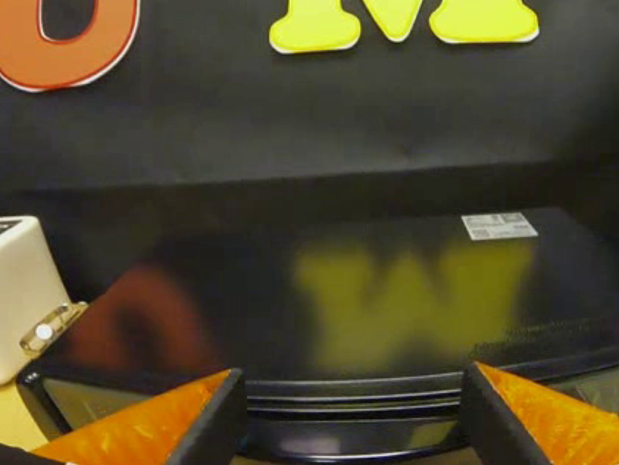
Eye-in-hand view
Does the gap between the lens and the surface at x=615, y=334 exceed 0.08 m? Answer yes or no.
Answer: yes
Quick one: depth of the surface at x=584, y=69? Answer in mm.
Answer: Maybe 482 mm.
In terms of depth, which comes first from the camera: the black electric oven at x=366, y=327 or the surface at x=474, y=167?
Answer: The black electric oven at x=366, y=327 is the nearer one.
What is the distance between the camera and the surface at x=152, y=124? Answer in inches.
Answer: 21.7 in from the camera.
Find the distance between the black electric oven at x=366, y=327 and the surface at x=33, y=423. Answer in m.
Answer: Just about 0.382 m.
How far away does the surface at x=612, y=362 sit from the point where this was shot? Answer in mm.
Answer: It's 151 mm away.
